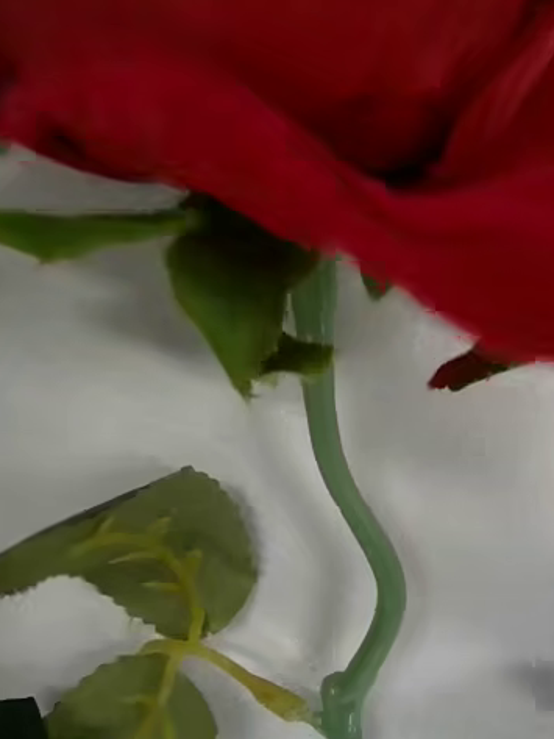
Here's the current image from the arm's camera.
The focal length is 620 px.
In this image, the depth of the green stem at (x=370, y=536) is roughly 3.9 inches.
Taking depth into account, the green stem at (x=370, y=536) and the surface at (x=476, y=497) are 0.7 inches apart.
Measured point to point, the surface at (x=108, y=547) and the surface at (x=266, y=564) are 1.0 inches apart.
